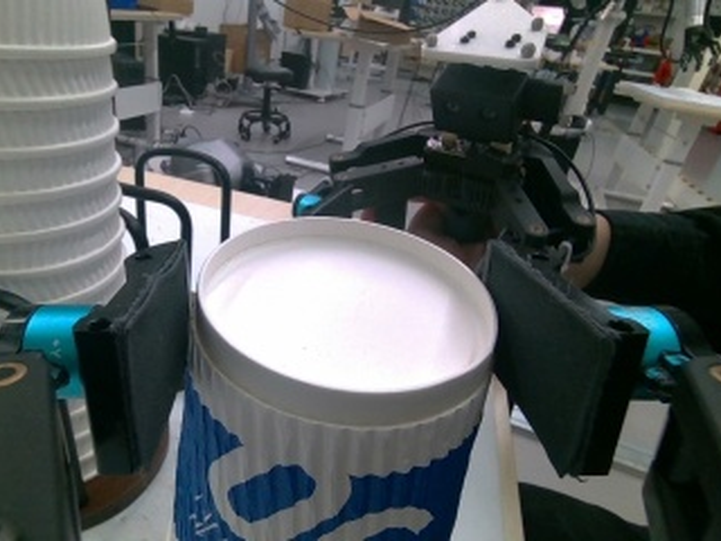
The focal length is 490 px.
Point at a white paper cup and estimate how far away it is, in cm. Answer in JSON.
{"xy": [343, 325], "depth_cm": 9.2}
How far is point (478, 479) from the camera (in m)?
0.284
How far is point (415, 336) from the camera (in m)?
0.091
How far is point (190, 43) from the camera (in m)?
3.954
